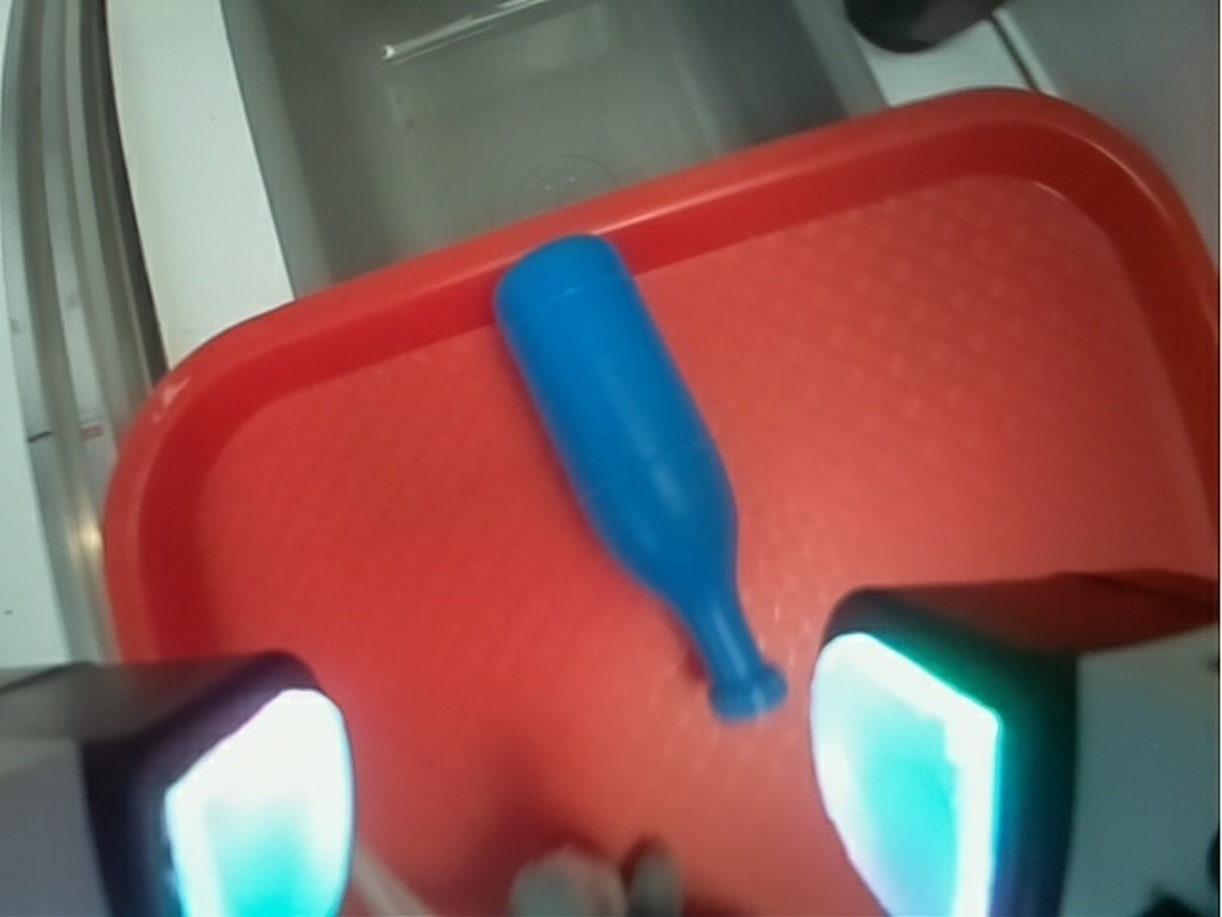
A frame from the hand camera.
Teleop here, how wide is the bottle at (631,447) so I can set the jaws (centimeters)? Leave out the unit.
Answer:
3.2
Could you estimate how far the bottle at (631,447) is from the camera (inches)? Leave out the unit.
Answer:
5.3
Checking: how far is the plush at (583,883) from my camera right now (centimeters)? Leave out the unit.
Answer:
10.5
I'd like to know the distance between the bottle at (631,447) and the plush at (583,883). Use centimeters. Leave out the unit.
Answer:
8.2
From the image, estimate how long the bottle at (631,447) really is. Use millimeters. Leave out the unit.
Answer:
113
